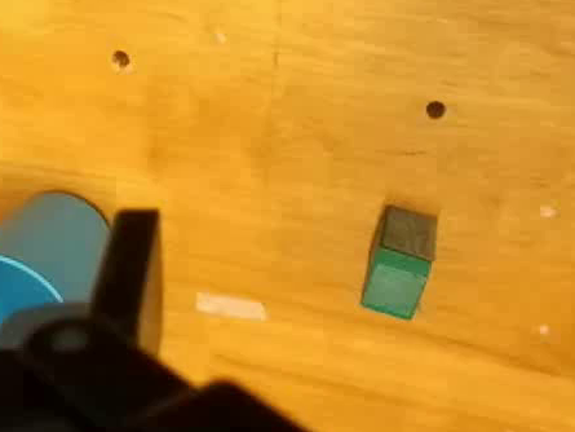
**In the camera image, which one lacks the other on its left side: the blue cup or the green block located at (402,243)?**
the blue cup

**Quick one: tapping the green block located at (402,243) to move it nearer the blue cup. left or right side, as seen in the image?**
right

